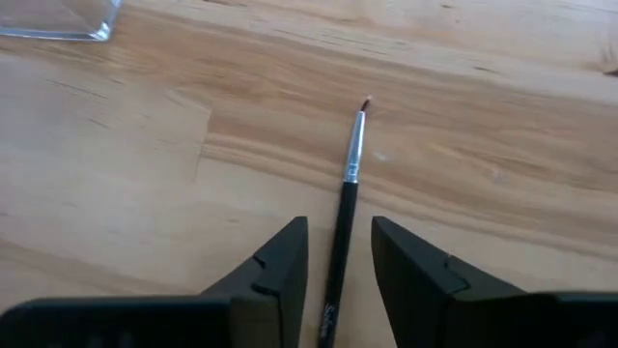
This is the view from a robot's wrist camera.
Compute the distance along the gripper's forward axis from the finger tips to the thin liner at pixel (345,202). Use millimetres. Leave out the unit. 16
